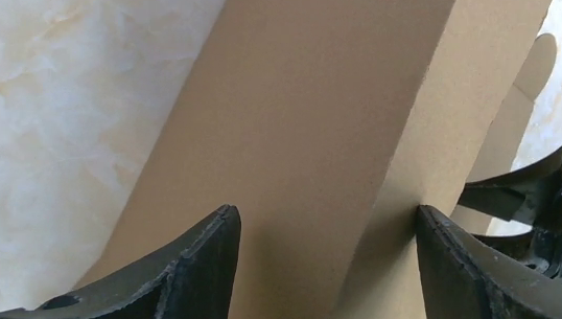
How much distance separates the camera from the spot at (172, 36) in mm? Reply in plain English.
Answer:
266 mm, roughly.
Along the viewing direction, how far away is the spot at (418, 54) in mm? Reply in plain English.
Answer:
Approximately 127 mm.
Report the depth value at the spot at (483, 136). Report lengths in mm. Reply in plain English.
Answer:
Around 156 mm.
